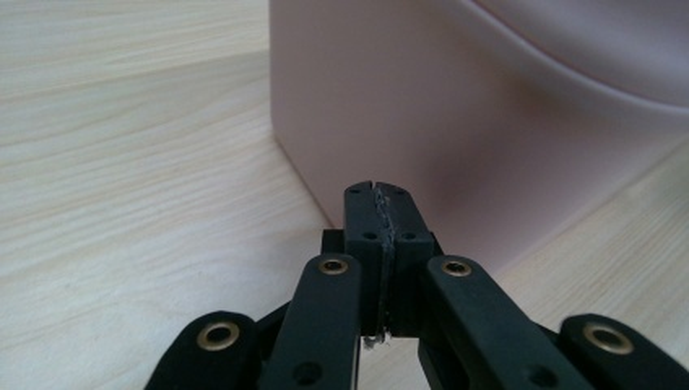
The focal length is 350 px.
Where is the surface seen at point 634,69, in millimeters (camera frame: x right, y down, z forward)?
(45, -19, 54)

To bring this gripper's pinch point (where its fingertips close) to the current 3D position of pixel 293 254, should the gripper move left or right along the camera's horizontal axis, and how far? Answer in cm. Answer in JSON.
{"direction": "left", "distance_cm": 3.4}

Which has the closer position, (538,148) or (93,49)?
(538,148)

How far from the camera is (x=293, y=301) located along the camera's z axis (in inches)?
2.51

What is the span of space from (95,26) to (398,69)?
0.878 feet

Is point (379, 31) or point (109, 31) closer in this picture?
point (379, 31)

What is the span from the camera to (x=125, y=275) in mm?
150

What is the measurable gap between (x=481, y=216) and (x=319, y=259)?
1.62 inches

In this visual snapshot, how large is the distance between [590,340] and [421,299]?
3.2cm

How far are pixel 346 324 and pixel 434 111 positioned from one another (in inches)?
1.98

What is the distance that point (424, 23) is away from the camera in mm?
72

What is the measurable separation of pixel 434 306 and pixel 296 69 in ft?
0.376

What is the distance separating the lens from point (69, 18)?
249 mm

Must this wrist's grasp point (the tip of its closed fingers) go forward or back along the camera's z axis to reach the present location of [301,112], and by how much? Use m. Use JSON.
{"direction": "forward", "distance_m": 0.051}

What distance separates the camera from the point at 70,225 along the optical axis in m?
0.159

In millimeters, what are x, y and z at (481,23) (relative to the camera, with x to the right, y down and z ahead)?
(25, -30, 62)

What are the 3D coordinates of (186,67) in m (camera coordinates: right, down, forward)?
(-0.107, -0.086, 0.238)

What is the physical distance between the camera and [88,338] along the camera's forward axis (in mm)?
133

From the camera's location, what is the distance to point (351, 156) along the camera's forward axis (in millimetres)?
131

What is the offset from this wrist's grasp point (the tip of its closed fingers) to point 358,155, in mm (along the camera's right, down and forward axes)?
(-5, -20, 12)

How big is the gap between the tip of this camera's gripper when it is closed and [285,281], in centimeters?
6.9

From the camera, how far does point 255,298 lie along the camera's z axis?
15.3 centimetres

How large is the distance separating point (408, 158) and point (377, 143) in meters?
0.014

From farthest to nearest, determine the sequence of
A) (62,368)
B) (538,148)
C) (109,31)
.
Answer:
(109,31), (62,368), (538,148)

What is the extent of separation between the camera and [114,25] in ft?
0.832

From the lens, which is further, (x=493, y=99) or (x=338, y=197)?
(x=338, y=197)

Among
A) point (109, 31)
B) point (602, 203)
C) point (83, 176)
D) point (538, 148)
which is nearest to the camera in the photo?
point (538, 148)
